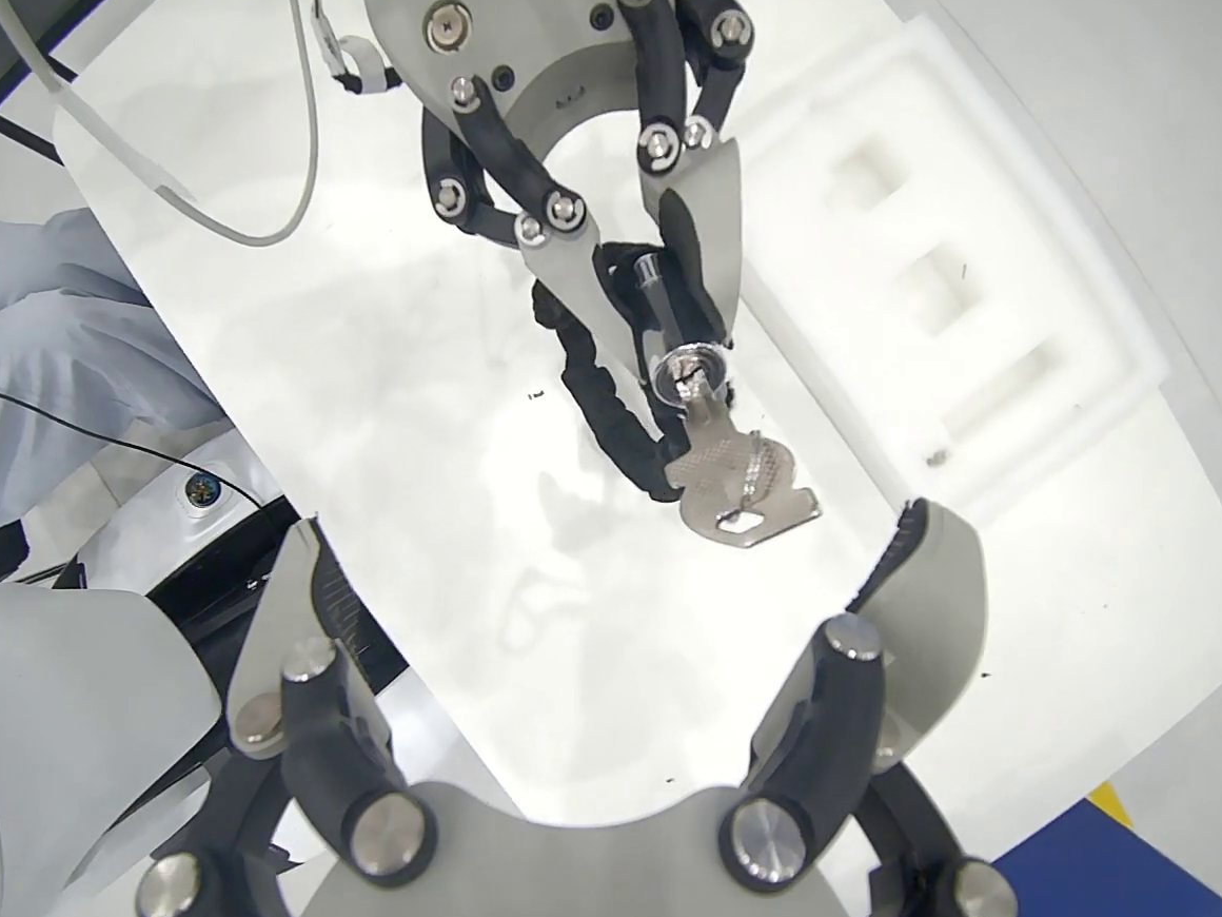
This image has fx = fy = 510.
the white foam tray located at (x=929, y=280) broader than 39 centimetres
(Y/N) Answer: N
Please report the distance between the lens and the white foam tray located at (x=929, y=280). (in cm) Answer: 33.7
